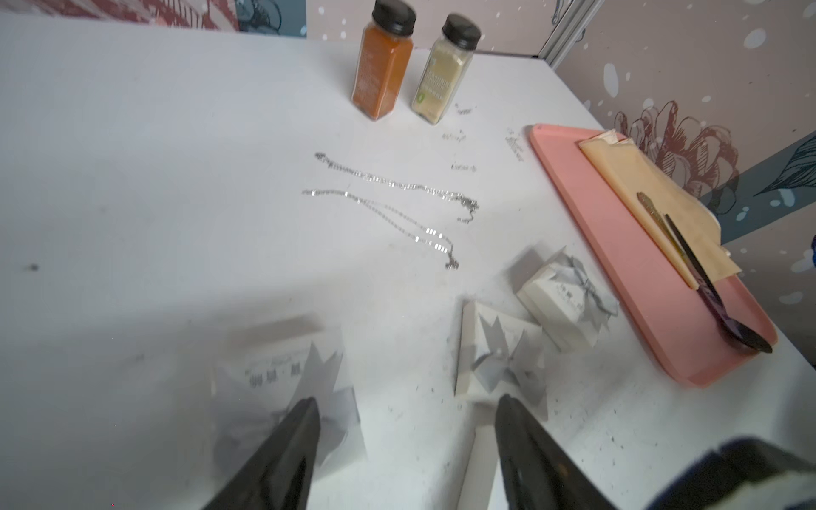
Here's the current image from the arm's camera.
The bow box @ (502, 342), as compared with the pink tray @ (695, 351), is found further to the left in the image.
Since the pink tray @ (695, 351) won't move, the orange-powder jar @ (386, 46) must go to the right in the image to meet it.
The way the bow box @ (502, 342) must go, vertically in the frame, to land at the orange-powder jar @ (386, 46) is up.
